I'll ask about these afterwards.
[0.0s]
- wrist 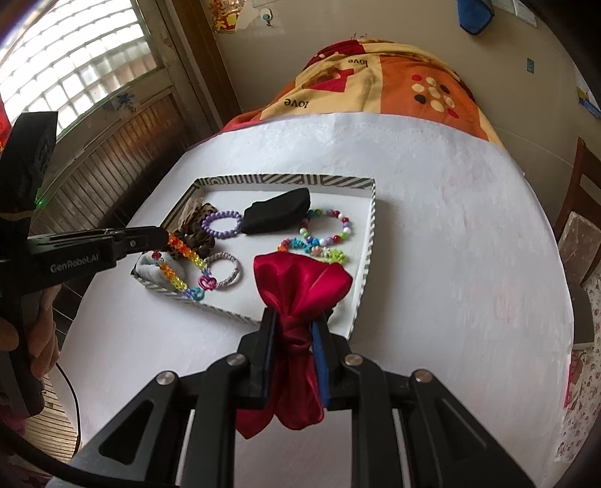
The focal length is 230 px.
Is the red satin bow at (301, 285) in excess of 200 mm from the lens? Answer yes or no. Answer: no
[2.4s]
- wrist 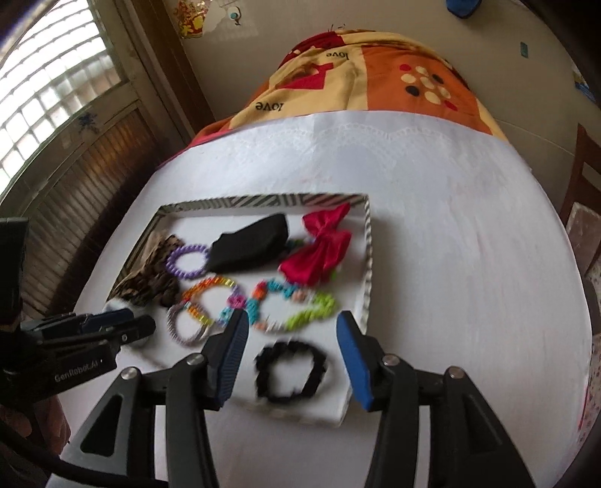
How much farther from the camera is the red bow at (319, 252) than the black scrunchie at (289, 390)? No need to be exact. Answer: about 42 mm
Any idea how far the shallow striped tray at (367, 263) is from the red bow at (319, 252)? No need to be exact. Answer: about 47 mm
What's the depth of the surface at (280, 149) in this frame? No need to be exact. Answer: about 330 mm
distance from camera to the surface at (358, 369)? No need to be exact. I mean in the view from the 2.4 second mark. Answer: about 77 mm
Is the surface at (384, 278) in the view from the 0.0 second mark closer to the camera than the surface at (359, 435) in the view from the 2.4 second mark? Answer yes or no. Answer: no
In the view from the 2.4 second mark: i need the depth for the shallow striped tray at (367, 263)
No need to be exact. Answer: about 206 mm
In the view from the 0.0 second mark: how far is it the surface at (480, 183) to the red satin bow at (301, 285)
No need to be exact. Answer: about 375 mm
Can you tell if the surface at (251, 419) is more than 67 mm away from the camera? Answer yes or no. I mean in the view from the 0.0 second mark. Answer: yes
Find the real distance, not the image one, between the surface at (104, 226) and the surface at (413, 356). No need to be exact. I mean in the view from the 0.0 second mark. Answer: about 718 mm
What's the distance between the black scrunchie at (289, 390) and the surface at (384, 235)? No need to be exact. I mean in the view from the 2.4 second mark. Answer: about 192 mm
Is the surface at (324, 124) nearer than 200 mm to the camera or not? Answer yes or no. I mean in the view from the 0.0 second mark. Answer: no
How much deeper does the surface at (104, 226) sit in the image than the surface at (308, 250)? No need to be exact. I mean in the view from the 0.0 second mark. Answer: about 188 mm
